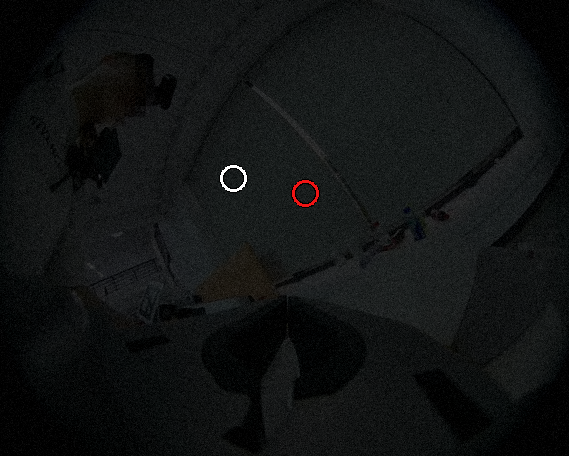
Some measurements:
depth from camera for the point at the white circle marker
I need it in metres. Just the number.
1.47
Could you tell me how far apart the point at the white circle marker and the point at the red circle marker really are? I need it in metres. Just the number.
0.92
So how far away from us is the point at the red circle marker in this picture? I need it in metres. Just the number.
1.10
